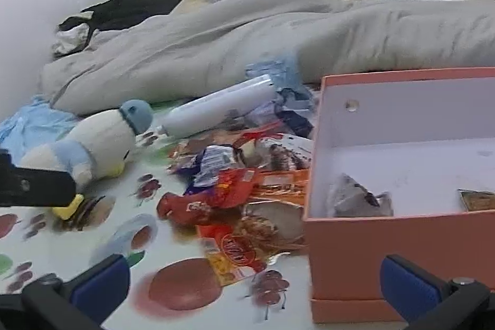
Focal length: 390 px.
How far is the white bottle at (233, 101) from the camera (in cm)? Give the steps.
Physical size ≈ 22.7 cm
Opposite edges: (161, 130), (274, 86)
Apparent size = sqrt((274 - 161)^2 + (130 - 86)^2) = 121 px
Distance = focal length * physical size / apparent size = 390 * 22.7 / 121 = 73.2 cm
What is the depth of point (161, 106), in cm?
92.4
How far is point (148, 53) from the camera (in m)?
0.914
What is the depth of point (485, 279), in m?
0.270
